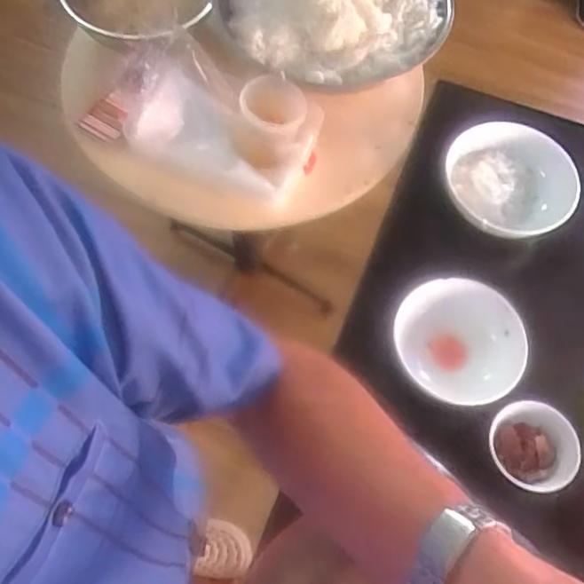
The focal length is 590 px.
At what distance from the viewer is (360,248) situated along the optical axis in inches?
63.05

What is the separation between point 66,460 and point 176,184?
2.151 feet

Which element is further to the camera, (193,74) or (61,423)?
(193,74)

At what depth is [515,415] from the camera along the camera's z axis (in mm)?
742

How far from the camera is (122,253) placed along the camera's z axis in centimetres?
29.9

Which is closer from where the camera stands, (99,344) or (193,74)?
(99,344)

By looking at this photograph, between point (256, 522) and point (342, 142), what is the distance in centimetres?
89.0

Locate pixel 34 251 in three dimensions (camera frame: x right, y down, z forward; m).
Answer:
(-0.108, -0.017, 0.248)

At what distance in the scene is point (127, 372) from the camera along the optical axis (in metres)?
0.299

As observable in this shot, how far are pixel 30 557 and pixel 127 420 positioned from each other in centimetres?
7.8

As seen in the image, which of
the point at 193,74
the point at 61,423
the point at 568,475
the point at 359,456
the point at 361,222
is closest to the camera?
the point at 61,423

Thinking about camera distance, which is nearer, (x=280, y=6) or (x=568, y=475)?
(x=568, y=475)

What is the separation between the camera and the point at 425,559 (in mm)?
264

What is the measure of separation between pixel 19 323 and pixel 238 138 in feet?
2.217

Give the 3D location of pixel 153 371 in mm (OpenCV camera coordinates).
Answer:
(-72, 41, 306)

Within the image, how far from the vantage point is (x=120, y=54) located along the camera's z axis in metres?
0.871

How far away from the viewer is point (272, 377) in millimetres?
370

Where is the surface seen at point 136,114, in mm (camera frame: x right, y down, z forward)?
(-213, -243, 806)

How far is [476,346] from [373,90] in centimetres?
42.3

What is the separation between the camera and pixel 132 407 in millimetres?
314

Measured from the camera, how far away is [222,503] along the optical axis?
137.5 centimetres

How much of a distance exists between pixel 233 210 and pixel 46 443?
2.072 feet

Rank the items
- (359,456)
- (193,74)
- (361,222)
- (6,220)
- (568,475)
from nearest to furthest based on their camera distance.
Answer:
1. (6,220)
2. (359,456)
3. (568,475)
4. (193,74)
5. (361,222)
